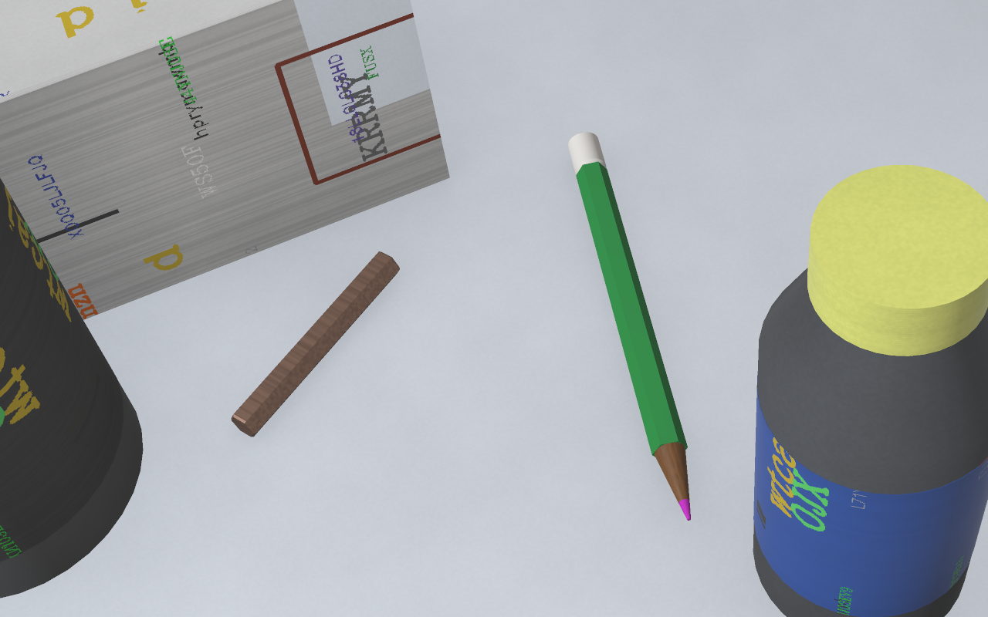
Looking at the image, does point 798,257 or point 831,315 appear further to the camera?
point 798,257

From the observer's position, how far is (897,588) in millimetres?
293

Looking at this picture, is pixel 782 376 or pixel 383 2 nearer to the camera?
pixel 782 376

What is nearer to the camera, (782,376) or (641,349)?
(782,376)

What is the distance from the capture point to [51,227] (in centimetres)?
36.7

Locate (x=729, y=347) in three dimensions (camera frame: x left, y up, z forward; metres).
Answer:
(-0.057, -0.010, 0.366)

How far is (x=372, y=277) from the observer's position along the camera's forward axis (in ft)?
1.258

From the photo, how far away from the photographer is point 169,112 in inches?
13.99

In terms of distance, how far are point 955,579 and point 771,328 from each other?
76 millimetres

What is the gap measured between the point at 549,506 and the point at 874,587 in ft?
0.268

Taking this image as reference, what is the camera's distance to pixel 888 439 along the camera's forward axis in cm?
25.3

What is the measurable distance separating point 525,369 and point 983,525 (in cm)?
11.2

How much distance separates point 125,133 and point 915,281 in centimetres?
19.8

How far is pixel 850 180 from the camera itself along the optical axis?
250 millimetres

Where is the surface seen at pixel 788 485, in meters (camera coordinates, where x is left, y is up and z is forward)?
(-0.055, -0.033, 0.280)

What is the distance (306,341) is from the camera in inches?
14.72

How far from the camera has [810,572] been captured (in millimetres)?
298
